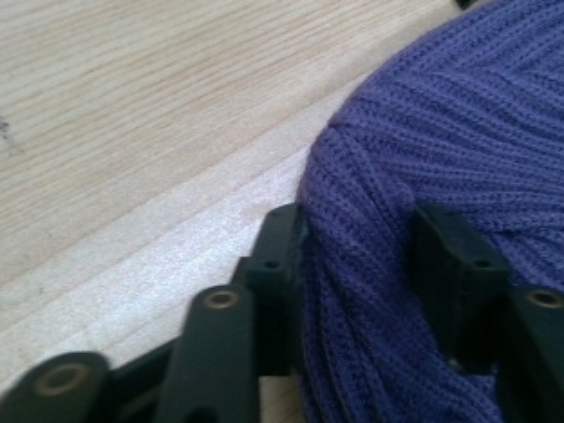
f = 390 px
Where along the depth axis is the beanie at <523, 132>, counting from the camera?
10.4 cm
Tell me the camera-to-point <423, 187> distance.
9.9 cm
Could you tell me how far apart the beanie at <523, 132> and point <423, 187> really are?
3.5 cm
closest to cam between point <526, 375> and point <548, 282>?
Point <526, 375>
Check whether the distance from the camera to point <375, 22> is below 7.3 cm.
No
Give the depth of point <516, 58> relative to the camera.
10.9 cm
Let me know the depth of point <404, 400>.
8.9 cm
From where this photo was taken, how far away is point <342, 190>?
9.7 cm
